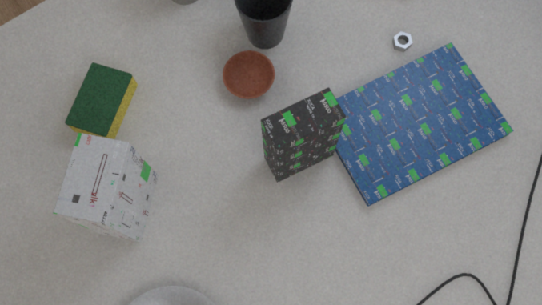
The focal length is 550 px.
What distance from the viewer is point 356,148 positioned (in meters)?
0.802

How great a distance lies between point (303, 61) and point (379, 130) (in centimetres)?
16.0

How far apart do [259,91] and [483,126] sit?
326 millimetres

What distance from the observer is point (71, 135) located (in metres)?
0.832

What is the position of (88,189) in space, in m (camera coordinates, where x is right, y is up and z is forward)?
(-0.213, -0.043, 0.635)

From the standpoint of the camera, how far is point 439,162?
0.794 metres

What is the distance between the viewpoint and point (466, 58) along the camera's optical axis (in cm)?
85.6

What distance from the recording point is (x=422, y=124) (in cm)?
81.0

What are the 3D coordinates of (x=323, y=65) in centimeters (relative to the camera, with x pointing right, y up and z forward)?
(8.0, 13.5, 85.7)

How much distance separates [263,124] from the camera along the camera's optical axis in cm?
65.1

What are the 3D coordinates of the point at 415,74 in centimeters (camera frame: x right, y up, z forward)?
(21.4, 11.7, 83.2)

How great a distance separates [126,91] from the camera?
816mm

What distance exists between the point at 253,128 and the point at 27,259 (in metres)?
0.379

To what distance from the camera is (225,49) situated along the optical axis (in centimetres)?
86.8

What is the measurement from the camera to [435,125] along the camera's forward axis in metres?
0.809

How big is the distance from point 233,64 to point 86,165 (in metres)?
0.299
